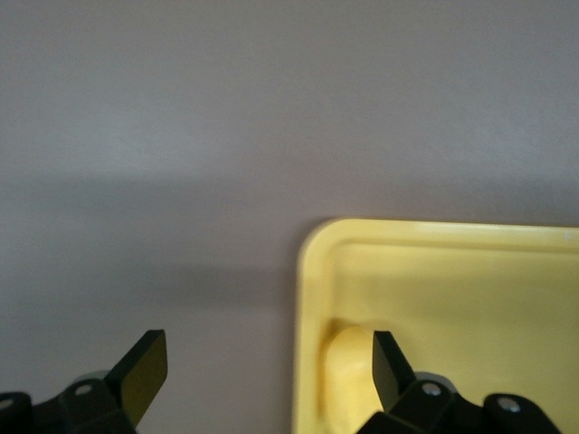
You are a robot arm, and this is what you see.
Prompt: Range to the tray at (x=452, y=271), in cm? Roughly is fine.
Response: 28

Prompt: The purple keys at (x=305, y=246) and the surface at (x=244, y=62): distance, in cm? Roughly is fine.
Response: can't see any purple keys

